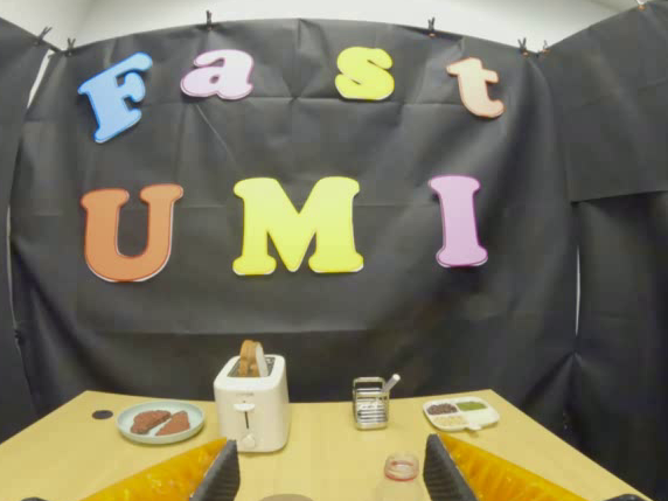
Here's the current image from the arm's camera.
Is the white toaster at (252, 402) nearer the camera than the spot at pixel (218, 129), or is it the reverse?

The white toaster at (252, 402)

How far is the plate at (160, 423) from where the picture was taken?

About 663 millimeters

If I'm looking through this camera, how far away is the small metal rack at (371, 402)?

About 719 millimeters

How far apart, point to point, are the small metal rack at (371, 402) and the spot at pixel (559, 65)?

About 1456 millimeters

